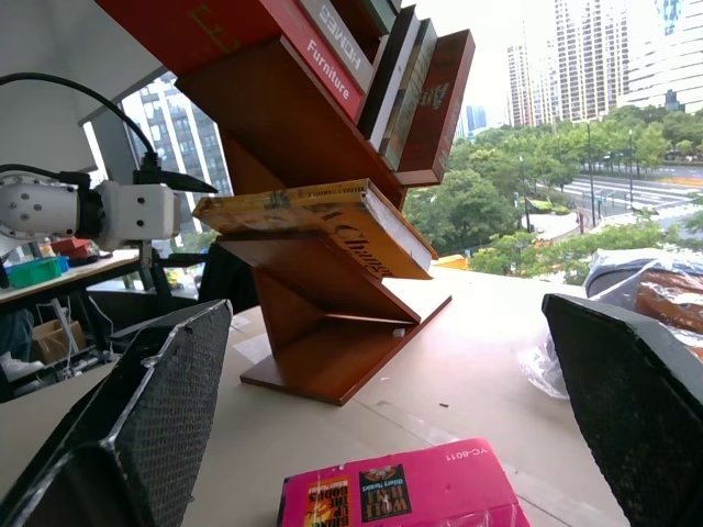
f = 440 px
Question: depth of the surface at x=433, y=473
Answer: The surface at x=433, y=473 lies at roughly 10.8 inches from the camera.

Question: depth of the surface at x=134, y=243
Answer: The surface at x=134, y=243 lies at roughly 15.1 inches from the camera.

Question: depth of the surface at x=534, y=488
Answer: The surface at x=534, y=488 lies at roughly 12.1 inches from the camera.

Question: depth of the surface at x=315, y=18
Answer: The surface at x=315, y=18 lies at roughly 14.2 inches from the camera.

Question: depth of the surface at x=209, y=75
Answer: The surface at x=209, y=75 lies at roughly 15.0 inches from the camera.

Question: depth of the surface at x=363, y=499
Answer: The surface at x=363, y=499 lies at roughly 10.5 inches from the camera.

